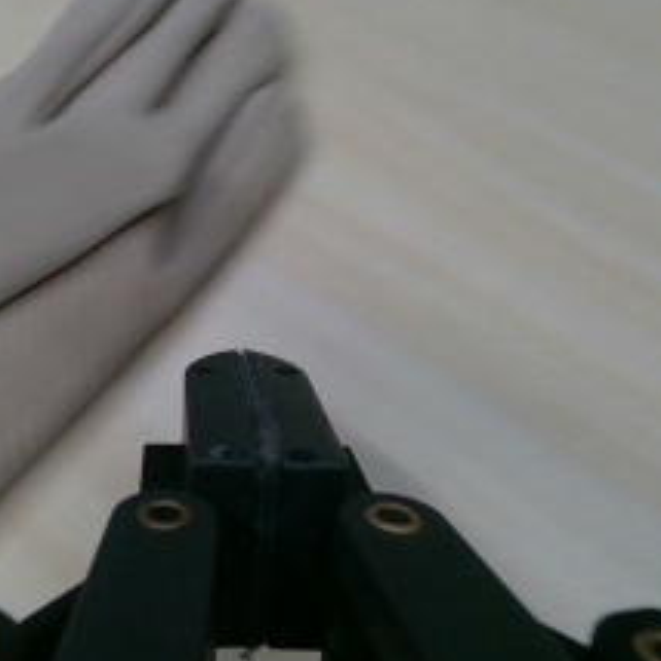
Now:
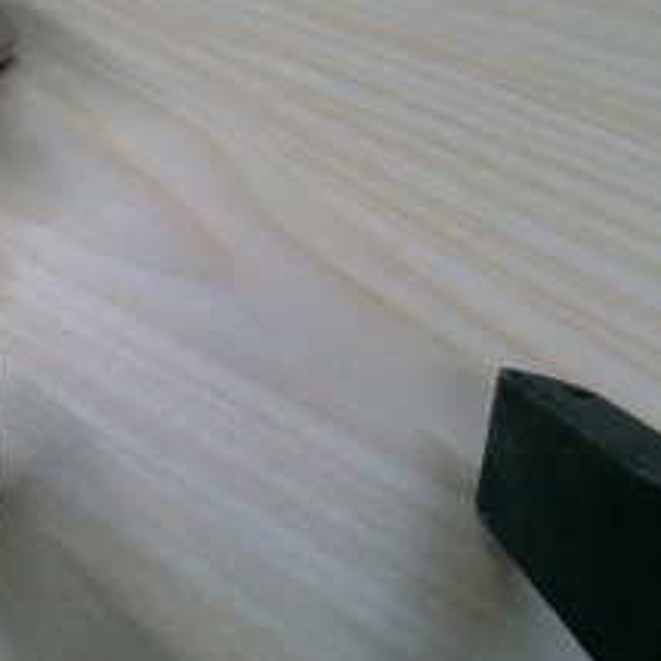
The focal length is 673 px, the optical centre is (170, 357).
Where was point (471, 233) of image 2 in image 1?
[442, 103]
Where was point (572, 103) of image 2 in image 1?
[542, 12]
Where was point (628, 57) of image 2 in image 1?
out of view
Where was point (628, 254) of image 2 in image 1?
[563, 123]
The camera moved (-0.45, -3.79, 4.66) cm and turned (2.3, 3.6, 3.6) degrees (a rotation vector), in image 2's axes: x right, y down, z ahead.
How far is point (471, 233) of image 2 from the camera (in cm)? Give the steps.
Same point in image 1: (442, 103)
Lens distortion: small
Corrected for the turn = (442, 103) rotated by (-2.3, -3.6, -3.6) degrees = (376, 124)
Disparity in y = 124 - 233 = -109 px
Pixels from centre = 124 - 357 = -233 px
Depth = (focal length × move down - pixels from centre × move ahead) / disparity = (673 × (-3.79) - (-233) × 4.66) / (-109) = (-2550.67 - (-1085.78)) / (-109) = -1464.89 / (-109) = 13.4 cm
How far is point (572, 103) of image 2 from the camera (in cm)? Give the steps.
Same point in image 1: (542, 12)
Lens distortion: small
Corrected for the turn = (542, 12) rotated by (-2.3, -3.6, -3.6) degrees = (462, 35)
Disparity in x = 462 - 572 = -110 px
Pixels from centre = 462 - 170 = 292 px
Depth = (focal length × move right - pixels from centre × move ahead) / disparity = (673 × (-0.45) - 292 × 4.66) / (-110) = (-302.85 - 1360.72) / (-110) = -1663.57 / (-110) = 15.1 cm
